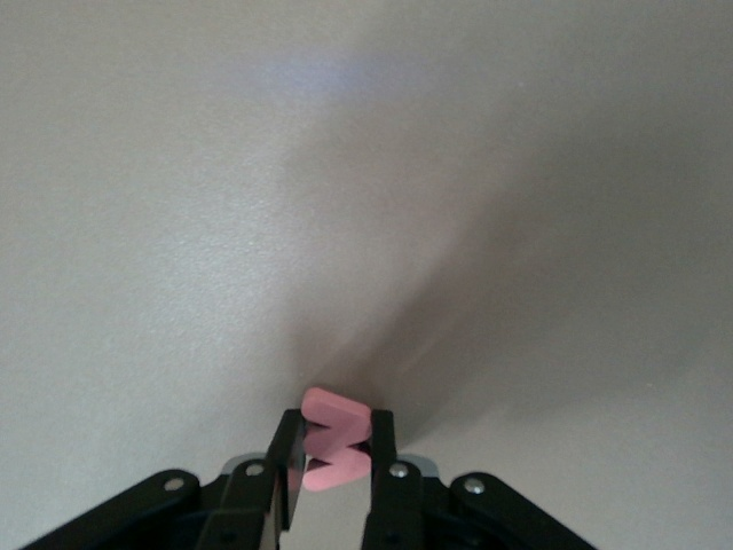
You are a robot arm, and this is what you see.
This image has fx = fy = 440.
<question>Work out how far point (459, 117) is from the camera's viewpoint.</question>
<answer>Roughly 0.138 m.</answer>
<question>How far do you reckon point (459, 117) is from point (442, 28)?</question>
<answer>Straight line: 0.027 m.</answer>
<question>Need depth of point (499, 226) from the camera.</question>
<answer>Roughly 0.145 m from the viewpoint.</answer>
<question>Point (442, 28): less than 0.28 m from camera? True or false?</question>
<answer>True</answer>
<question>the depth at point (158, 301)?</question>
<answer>Roughly 0.157 m.</answer>
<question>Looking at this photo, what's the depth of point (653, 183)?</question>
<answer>Close to 0.139 m.</answer>
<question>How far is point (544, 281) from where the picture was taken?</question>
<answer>Looks like 0.148 m.</answer>
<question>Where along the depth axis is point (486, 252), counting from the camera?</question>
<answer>Maybe 0.147 m.</answer>
